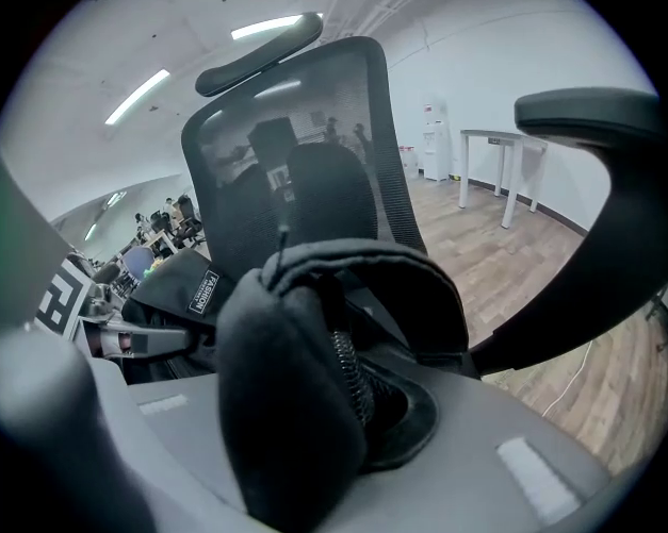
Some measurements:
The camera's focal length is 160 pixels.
Operator: Is pixel 213,150 more in the foreground than pixel 474,292? Reply YES or NO.
Robot: YES
Operator: Which is at less depth: pixel 454,194 or pixel 250,190? Reply in plain English.
Robot: Pixel 250,190 is closest.
Operator: Say how much deeper pixel 419,150 sits than pixel 244,214. (Unit: m) Reply in plain English.
Robot: Depth difference is 1.909 metres.
Operator: camera to pixel 269,136 distance pls
(Unit: m) Reply in plain English.
Robot: Its depth is about 0.247 metres.
